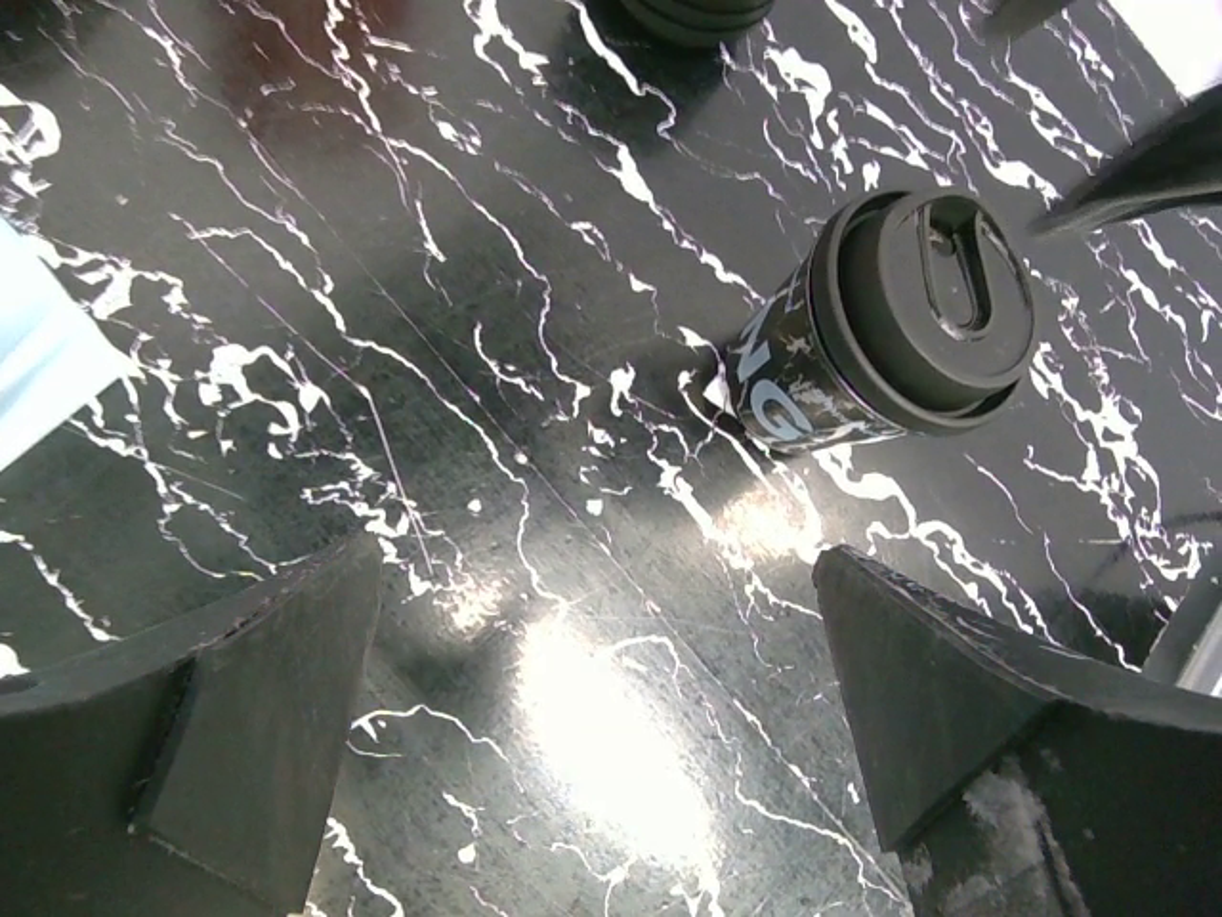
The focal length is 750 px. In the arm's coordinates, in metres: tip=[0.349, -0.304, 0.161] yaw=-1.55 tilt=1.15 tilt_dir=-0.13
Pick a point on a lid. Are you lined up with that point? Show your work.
Lid: at (940, 310)
Spot straight below the gripper: (484, 608)
Error right in the image ≈ 0.121 m
Error up in the image ≈ 0.090 m
Image right, in the arm's axes = (cos(yaw), sin(yaw)) = (cos(-1.55), sin(-1.55)) = (0.021, -1.000)
Image up, in the arm's axes = (-sin(yaw), cos(yaw)) = (1.000, 0.021)
Move = error right × image right + error up × image up = 0.121 × (0.021, -1.000) + 0.090 × (1.000, 0.021) = (0.093, -0.119) m
New position = tip + move = (0.349, -0.304) + (0.093, -0.119) = (0.442, -0.423) m
Length of the move = √(0.093² + (-0.119)²) = 0.151 m
Lined up (within 0.02 m)? 0.151 ≥ 0.02, so no
